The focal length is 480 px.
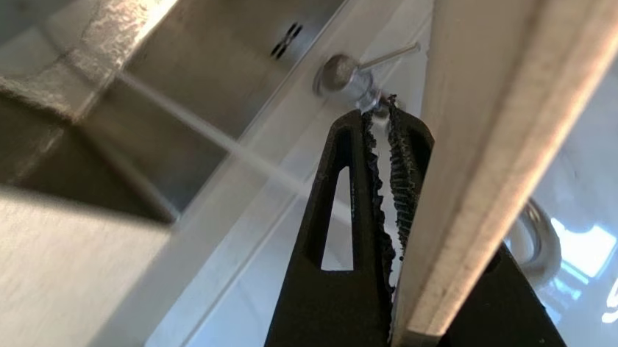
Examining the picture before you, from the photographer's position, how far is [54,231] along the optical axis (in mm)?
398

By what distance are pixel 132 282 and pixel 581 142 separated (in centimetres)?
53.2

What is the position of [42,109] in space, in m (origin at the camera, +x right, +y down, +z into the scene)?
(-0.297, -0.073, 0.544)

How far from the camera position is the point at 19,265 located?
39.1 cm

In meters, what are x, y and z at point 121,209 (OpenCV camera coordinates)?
(-0.181, 0.035, 0.475)

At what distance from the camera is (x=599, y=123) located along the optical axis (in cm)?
53.6

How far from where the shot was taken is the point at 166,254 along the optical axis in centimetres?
56.0

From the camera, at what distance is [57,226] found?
1.312 ft

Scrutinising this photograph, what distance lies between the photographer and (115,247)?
0.478 m

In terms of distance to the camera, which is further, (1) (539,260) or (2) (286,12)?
(2) (286,12)

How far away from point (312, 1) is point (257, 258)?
0.332 meters

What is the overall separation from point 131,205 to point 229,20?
0.817ft

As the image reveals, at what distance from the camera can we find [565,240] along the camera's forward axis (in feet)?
1.706

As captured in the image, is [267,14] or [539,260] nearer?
[539,260]

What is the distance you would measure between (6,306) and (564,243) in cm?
54.4

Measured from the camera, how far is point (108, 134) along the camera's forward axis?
585mm

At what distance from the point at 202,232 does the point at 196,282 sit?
0.088 metres

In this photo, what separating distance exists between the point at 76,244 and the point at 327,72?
296 mm

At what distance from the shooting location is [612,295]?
49.7cm

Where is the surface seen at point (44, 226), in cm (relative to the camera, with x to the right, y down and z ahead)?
(-20.7, 4.1, 38.8)
